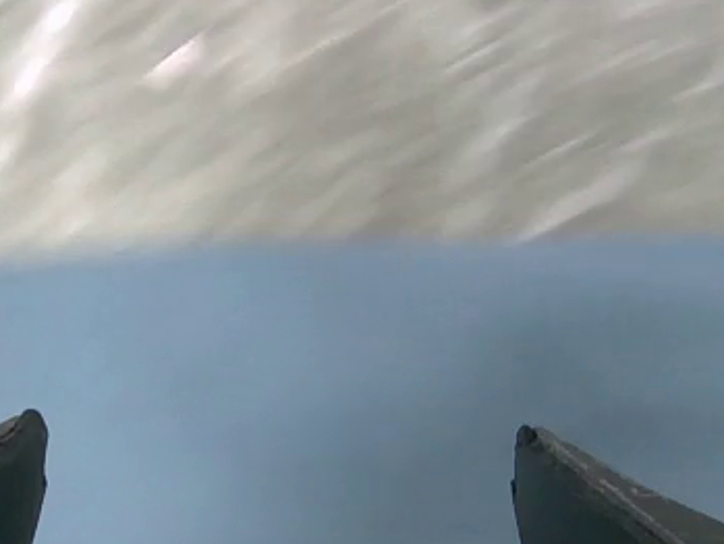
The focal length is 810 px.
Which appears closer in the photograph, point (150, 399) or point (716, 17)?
point (150, 399)

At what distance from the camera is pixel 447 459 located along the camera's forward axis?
26.8 cm

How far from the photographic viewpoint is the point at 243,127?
0.27 m

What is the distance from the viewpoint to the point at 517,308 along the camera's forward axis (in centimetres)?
27.4

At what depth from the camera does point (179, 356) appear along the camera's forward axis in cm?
26.3

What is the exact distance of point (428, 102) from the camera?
27.6 centimetres

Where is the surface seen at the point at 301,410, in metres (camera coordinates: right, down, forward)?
(-0.020, 0.046, 0.265)

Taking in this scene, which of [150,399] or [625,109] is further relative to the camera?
[625,109]

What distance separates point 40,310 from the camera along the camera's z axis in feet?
0.85

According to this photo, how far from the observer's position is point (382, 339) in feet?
0.88

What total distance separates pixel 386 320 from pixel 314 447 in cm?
4.8

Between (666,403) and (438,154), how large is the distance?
113 millimetres

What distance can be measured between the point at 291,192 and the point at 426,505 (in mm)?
113

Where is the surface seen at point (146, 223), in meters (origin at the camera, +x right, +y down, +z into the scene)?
(-0.071, -0.016, 0.265)

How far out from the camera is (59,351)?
0.852 ft

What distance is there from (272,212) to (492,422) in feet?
0.33

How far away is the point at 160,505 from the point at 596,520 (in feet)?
0.61

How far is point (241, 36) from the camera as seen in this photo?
273 millimetres

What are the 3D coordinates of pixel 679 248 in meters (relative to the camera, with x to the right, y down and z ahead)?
(0.106, -0.008, 0.280)

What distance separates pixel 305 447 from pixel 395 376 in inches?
1.48
